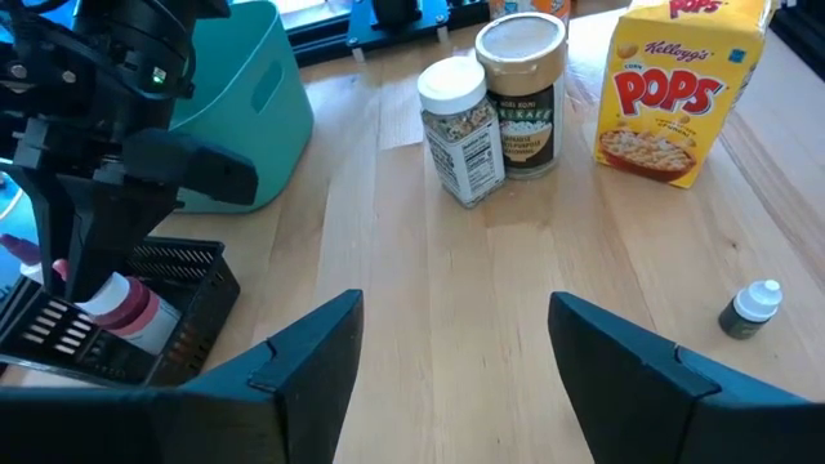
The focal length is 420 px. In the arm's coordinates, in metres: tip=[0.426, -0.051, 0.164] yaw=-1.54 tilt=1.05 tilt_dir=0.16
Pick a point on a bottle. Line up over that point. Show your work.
Bottle: at (752, 308)
Where the gripper would land: (501, 453)
Error right in the picture ≈ 0.141 m
Error up in the picture ≈ 0.055 m
Picture right, in the arm's axes = (cos(yaw), sin(yaw)) = (cos(-1.54), sin(-1.54)) = (0.031, -1.000)
Picture up, in the arm's axes = (-sin(yaw), cos(yaw)) = (1.000, 0.031)
Move = error right * picture right + error up * picture up = 0.141 * (0.031, -1.000) + 0.055 * (1.000, 0.031) = (0.059, -0.139) m
Goal = tip + move = (0.426, -0.051) + (0.059, -0.139) = (0.485, -0.190) m
Length of the move = sqrt(0.059^2 + (-0.139)^2) = 0.151 m
Lined up before the move (within 0.02 m)? 0.151 >= 0.02, so no
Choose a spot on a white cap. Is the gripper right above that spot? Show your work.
White cap: at (451, 81)
Where the gripper would land: (501, 453)
Error right in the picture ≈ 0.002 m
Error up in the picture ≈ 0.195 m
Picture right, in the arm's axes = (cos(yaw), sin(yaw)) = (cos(-1.54), sin(-1.54)) = (0.031, -1.000)
Picture up, in the arm's axes = (-sin(yaw), cos(yaw)) = (1.000, 0.031)
Move = error right * picture right + error up * picture up = 0.002 * (0.031, -1.000) + 0.195 * (1.000, 0.031) = (0.195, 0.004) m
Goal = tip + move = (0.426, -0.051) + (0.195, 0.004) = (0.621, -0.047) m
Length of the move = sqrt(0.195^2 + 0.004^2) = 0.195 m
Lined up (within 0.02 m)? 0.195 >= 0.02, so no
